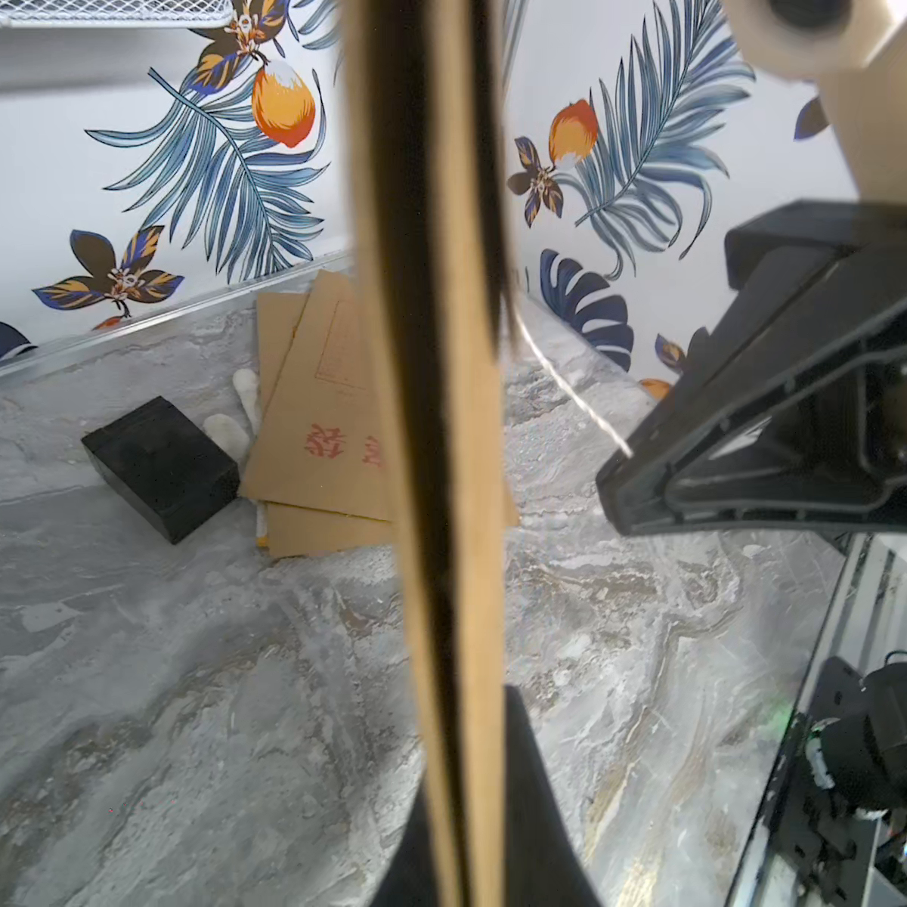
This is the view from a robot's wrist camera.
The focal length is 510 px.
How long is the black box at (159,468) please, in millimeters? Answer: Probably 109 mm.
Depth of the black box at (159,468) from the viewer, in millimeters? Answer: About 410 mm from the camera.
